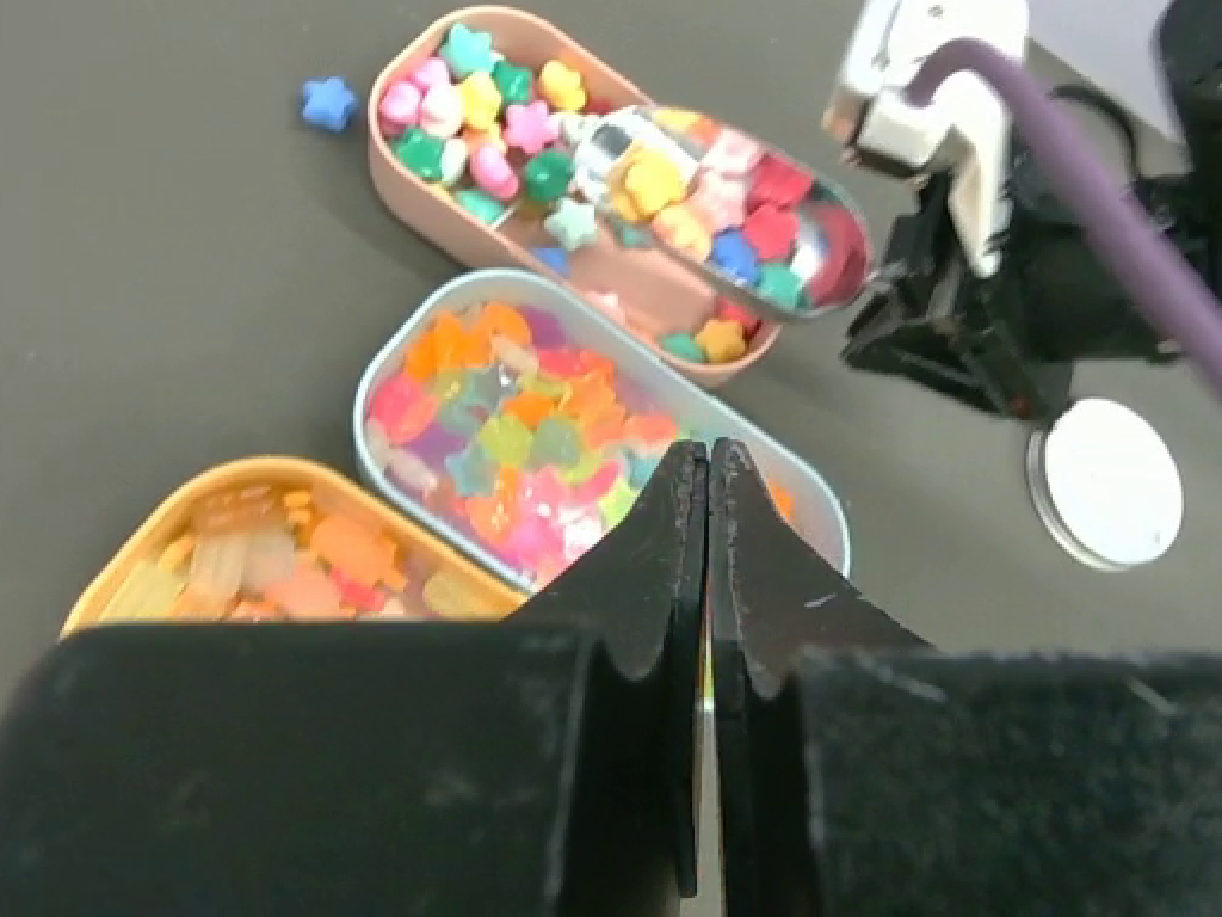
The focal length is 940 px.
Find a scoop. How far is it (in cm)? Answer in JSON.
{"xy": [671, 175], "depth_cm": 39.2}
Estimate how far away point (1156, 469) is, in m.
0.473
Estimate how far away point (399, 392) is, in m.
0.339
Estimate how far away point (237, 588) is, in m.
0.297
